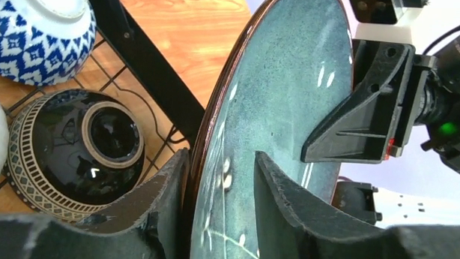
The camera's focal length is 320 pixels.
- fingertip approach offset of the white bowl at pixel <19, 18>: 12 centimeters.
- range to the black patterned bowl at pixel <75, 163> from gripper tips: 13 centimeters.
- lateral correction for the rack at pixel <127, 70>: 11 centimeters to the left.
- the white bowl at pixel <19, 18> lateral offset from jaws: 15 centimeters to the left.
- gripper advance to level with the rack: 19 centimeters.
